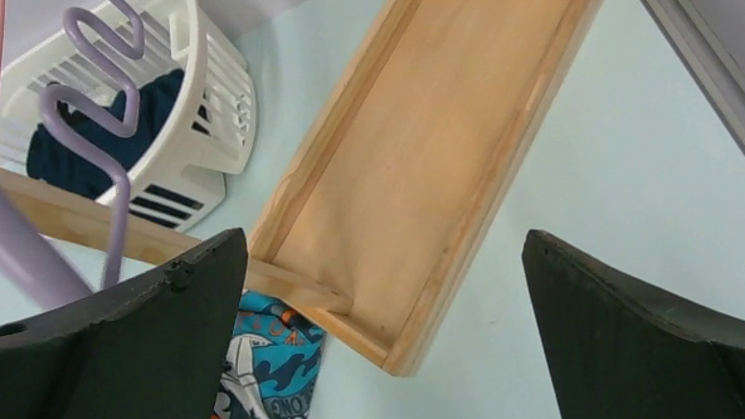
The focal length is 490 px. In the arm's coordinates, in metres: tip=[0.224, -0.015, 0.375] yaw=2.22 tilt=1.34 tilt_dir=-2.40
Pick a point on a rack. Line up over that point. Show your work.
Rack: at (383, 253)
Where the gripper would land: (541, 350)
Offset right in the picture: about -0.157 m
Offset up in the picture: about 0.109 m
Picture right, in the arm's axes = (cos(yaw), sin(yaw)) = (cos(2.22), sin(2.22)) = (-0.605, 0.797)
Picture up, in the arm's axes = (-sin(yaw), cos(yaw)) = (-0.797, -0.605)
Move = offset right * picture right + offset up * picture up = -0.157 * (-0.605, 0.797) + 0.109 * (-0.797, -0.605) = (0.008, -0.191) m
Target = tip + move = (0.224, -0.015) + (0.008, -0.191) = (0.232, -0.206) m
Distance to move = sqrt(0.008^2 + (-0.191)^2) = 0.191 m
Lined up to begin with (within 0.02 m)? 0.191 >= 0.02, so no
